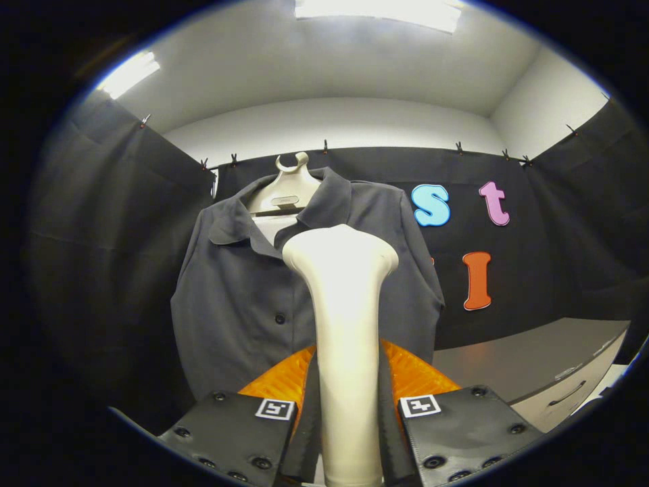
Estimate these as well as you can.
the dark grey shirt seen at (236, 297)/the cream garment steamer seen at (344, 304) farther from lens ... The dark grey shirt
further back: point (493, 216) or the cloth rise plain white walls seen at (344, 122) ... The cloth rise plain white walls seen at (344, 122)
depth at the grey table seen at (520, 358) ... 262mm
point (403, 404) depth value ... 56mm
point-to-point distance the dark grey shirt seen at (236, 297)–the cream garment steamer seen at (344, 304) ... 263mm
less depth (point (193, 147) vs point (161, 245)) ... Point (161, 245)
